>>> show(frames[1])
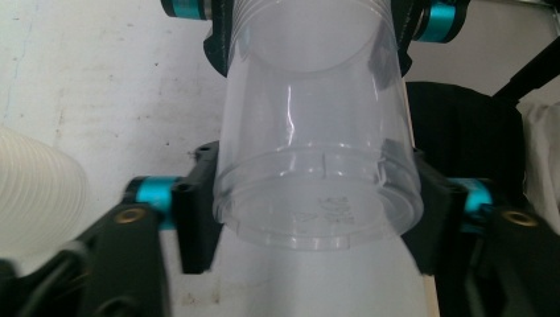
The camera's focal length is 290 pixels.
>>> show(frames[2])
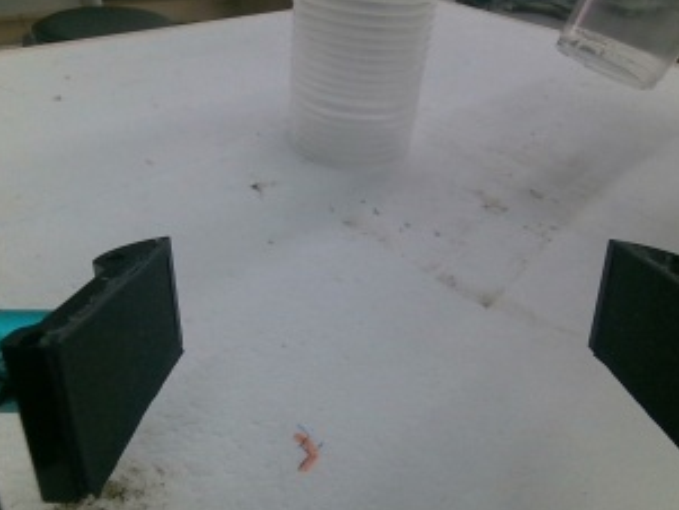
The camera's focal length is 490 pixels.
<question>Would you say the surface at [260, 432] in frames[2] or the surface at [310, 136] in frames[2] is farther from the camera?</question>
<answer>surface at [310, 136] in frames[2]</answer>
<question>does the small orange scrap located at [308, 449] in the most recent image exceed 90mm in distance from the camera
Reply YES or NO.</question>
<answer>YES</answer>
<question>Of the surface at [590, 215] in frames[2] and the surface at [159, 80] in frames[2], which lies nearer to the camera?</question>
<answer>surface at [590, 215] in frames[2]</answer>
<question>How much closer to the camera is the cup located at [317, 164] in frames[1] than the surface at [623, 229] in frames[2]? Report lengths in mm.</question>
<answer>177</answer>
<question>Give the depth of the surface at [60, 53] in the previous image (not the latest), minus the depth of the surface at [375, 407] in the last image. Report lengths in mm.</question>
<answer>78</answer>
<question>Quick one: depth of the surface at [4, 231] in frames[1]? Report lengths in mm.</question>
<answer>141</answer>
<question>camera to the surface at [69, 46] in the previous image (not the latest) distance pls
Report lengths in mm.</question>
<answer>228</answer>
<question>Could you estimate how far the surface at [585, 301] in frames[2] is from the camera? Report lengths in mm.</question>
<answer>197</answer>
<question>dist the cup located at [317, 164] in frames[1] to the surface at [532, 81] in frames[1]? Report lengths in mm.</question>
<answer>571</answer>
